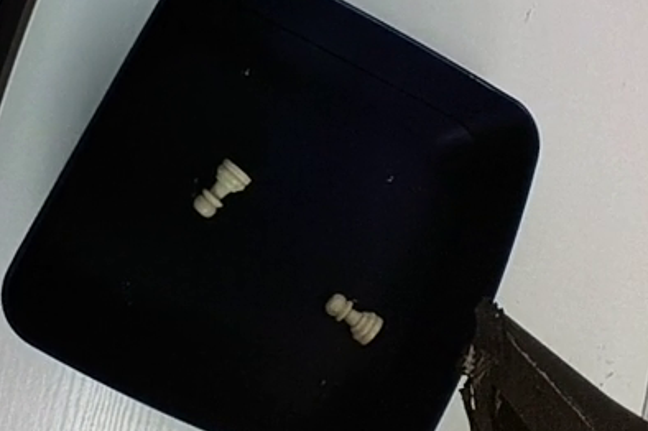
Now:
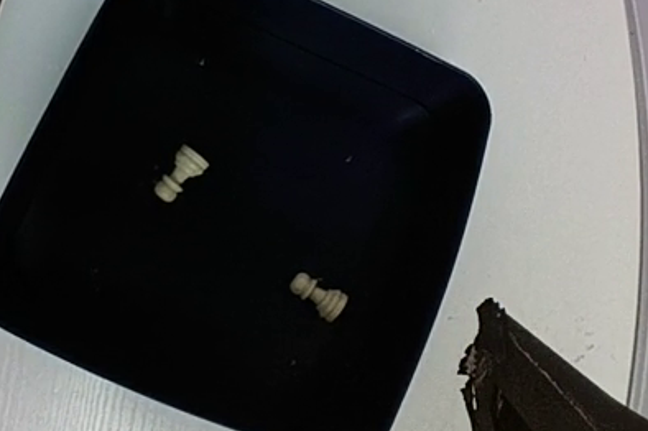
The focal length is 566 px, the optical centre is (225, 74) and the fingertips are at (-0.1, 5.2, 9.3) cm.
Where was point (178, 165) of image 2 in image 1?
[219, 180]
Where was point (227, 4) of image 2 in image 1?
[278, 15]
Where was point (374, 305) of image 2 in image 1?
[409, 330]
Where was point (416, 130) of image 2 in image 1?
[459, 153]
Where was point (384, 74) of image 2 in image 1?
[431, 95]
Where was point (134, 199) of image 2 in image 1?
[171, 213]
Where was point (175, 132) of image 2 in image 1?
[216, 145]
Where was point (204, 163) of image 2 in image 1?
[246, 179]
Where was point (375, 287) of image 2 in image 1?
[411, 311]
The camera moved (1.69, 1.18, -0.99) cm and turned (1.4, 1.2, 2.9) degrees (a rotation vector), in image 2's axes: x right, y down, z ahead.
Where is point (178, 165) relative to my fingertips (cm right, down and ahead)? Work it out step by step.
Match in image 1: (219, 180)
Lens distortion: small
Without the rotation = (219, 180) rotated by (-1.4, -1.2, -2.9) degrees = (213, 195)
Shift in x = 213 - 178 = 35 px
Pixels from centre = 213 - 225 = -12 px
Depth = (focal length * move right - pixels from centre * move ahead) / shift = (566 * 1.69 - (-12) * (-0.99)) / 35 = (956.54 - 11.88) / 35 = 944.66 / 35 = 27.0 cm
Right of the camera = (x - centre x) * depth / focal length = (178 - 225) * 27.0 / 566 = -2.2 cm
Down from the camera = (y - centre y) * depth / focal length = (165 - 74) * 27.0 / 566 = 4.3 cm
Offset = (right, down, depth) - fingertips = (-2.2, 4.3, 27.0) - (-0.1, 5.2, 9.3) = (-2.1, -0.9, 17.7) cm
Is that point where the fingertips would close? no
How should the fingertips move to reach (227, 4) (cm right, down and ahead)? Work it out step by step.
Match in image 1: (278, 15)
Lens distortion: small
Without the rotation = (278, 15) rotated by (-1.4, -1.2, -2.9) degrees = (263, 27)
Shift in x = 263 - 227 = 36 px
Pixels from centre = 263 - 225 = 38 px
Depth = (focal length * move right - pixels from centre * move ahead) / shift = (566 * 1.69 - 38 * (-0.99)) / 36 = (956.54 - (-37.62)) / 36 = 994.16 / 36 = 27.6 cm
Right of the camera = (x - centre x) * depth / focal length = (227 - 225) * 27.6 / 566 = 0.1 cm
Down from the camera = (y - centre y) * depth / focal length = (4 - 74) * 27.6 / 566 = -3.4 cm
Offset = (right, down, depth) - fingertips = (0.1, -3.4, 27.6) - (-0.1, 5.2, 9.3) = (0.2, -8.6, 18.3) cm
Is that point where the fingertips would close? no
